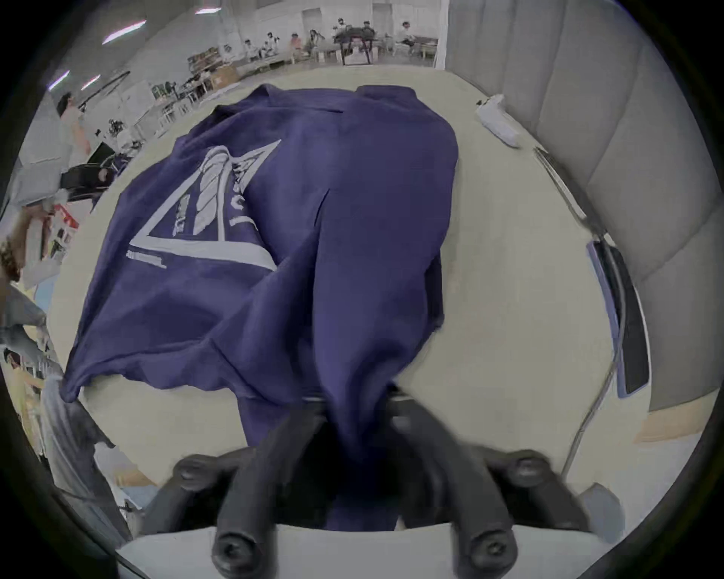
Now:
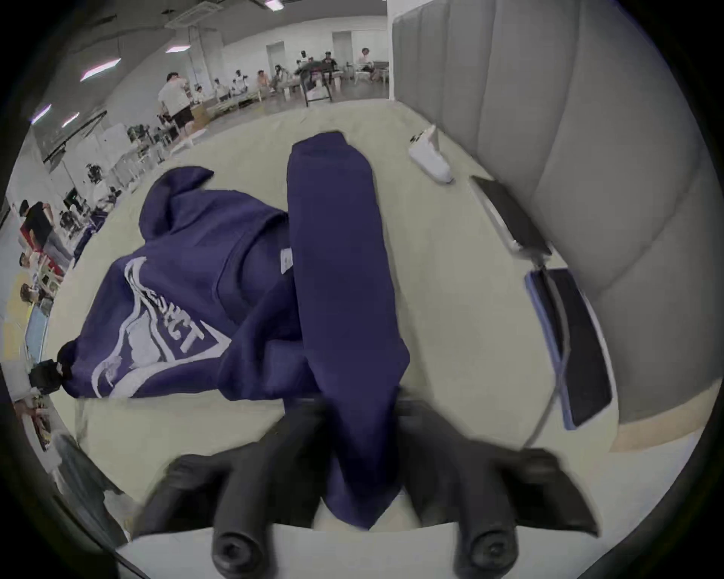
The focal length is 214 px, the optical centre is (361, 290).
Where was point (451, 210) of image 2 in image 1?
[522, 171]
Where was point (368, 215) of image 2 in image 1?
[452, 153]
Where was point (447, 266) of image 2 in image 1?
[527, 217]
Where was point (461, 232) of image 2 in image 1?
[534, 191]
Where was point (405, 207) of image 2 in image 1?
[481, 157]
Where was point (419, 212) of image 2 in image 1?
[495, 165]
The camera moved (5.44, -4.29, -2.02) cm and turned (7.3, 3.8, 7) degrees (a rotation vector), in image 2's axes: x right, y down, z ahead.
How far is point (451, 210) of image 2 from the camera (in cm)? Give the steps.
In image 1: (522, 171)
Lens distortion: too large to triangulate
Depth ≈ 23.4 cm
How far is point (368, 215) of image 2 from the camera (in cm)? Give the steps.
In image 1: (452, 153)
Lens distortion: too large to triangulate
Depth ≈ 21.1 cm
